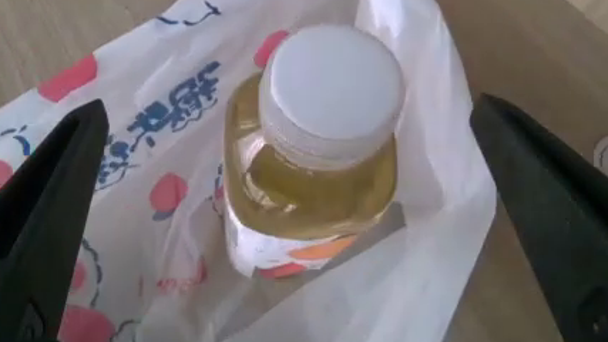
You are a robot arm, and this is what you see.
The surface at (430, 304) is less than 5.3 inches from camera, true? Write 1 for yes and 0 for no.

0

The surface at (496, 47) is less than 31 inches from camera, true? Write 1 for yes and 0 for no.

1

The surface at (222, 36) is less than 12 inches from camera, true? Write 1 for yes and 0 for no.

1

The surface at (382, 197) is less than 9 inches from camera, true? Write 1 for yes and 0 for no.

1

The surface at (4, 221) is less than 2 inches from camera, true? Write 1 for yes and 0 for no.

0

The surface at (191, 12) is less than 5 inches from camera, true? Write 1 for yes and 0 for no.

0

